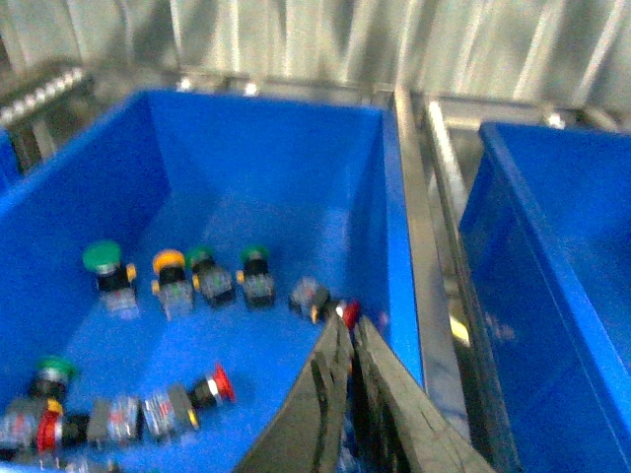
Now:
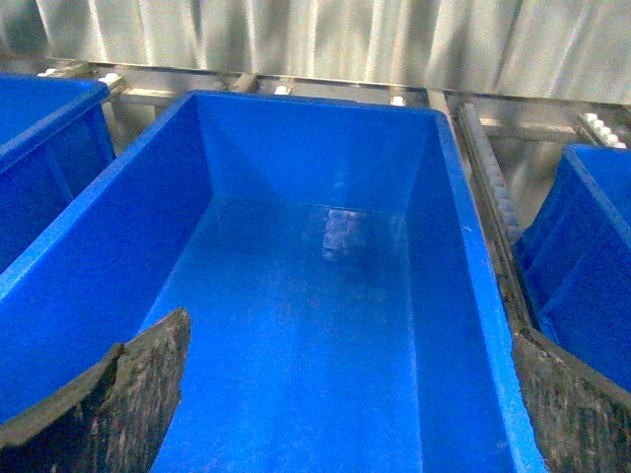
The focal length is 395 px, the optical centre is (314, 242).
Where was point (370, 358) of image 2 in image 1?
hidden
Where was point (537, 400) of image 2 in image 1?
on the gripper
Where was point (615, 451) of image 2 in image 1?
on the gripper
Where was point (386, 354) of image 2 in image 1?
hidden
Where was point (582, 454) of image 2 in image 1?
on the gripper
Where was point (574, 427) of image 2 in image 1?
on the gripper
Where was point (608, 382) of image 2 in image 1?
on the gripper
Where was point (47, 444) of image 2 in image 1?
on the gripper
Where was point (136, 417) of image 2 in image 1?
on the gripper
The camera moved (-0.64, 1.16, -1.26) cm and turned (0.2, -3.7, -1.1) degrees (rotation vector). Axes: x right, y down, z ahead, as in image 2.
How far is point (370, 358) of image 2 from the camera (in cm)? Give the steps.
In image 1: hidden, so can't triangulate
Depth by eye ~ 43.0 cm
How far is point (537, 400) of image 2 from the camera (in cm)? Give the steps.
In image 1: it moves with the camera, so can't triangulate
Depth by eye ~ 9.1 cm
